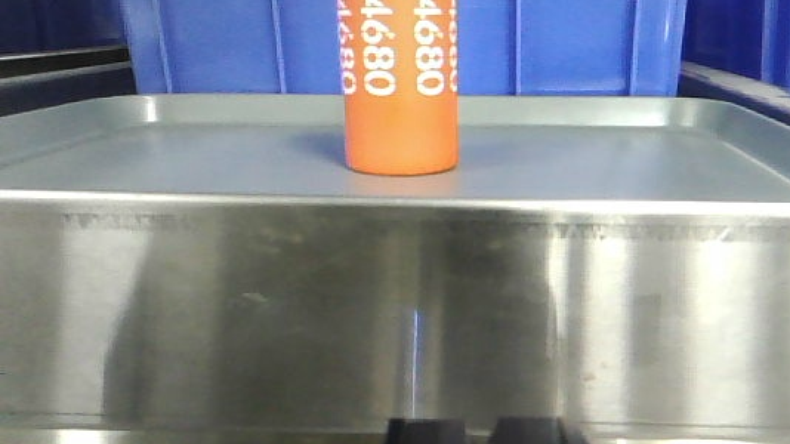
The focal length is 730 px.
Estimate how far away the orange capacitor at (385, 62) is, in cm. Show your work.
Real span ≈ 4.4 cm
Endpoints: (341, 62), (456, 62)
Span in pixels = 456 - 341 = 115 px
Depth = focal length · real span / span in pixels = 730 · 4.4 / 115 = 27.9 cm
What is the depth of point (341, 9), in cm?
27.3
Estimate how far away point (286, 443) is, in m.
0.23
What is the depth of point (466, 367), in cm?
21.4
